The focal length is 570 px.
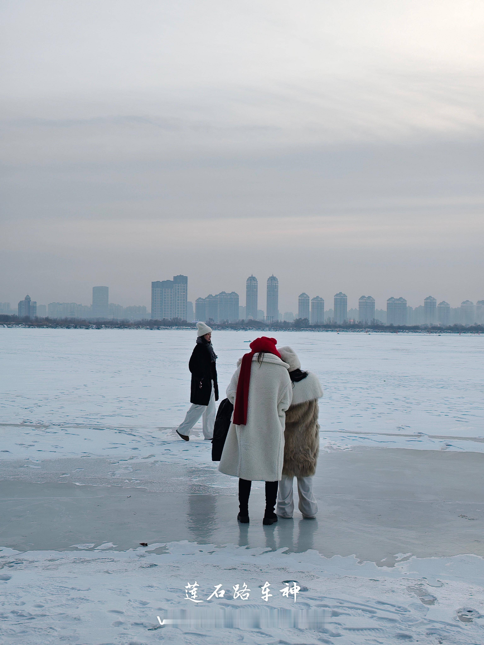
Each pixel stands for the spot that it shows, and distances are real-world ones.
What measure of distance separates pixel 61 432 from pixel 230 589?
5.44m

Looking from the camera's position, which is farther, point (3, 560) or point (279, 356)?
point (279, 356)

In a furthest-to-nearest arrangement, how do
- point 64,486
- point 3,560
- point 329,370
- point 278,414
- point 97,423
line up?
point 329,370 > point 97,423 > point 64,486 > point 278,414 > point 3,560

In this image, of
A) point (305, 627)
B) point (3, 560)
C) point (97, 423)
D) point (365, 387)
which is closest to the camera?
point (305, 627)

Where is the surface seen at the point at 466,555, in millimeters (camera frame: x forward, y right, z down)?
(3809, 1508, 1570)

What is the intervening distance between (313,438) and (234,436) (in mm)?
648

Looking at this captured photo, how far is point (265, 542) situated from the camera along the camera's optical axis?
4.05m

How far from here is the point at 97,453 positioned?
684 centimetres

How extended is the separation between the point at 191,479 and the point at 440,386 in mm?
10836

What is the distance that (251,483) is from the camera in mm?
5594

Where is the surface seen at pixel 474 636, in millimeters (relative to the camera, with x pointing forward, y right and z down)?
(2783, 1146, 1545)

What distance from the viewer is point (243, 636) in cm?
280

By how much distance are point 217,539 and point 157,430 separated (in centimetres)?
449

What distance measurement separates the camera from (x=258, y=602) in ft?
10.3

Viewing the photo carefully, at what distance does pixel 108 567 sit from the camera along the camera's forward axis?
3533 millimetres

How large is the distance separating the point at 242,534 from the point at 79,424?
204 inches

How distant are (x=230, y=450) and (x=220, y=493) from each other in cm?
95

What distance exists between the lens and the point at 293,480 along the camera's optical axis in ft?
19.2

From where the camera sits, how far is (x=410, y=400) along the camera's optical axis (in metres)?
12.1

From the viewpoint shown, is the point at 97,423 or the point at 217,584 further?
the point at 97,423

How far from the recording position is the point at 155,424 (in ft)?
29.5

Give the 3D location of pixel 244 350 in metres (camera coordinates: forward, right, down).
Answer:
(33.25, 0.12, 1.63)

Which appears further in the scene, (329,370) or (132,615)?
(329,370)
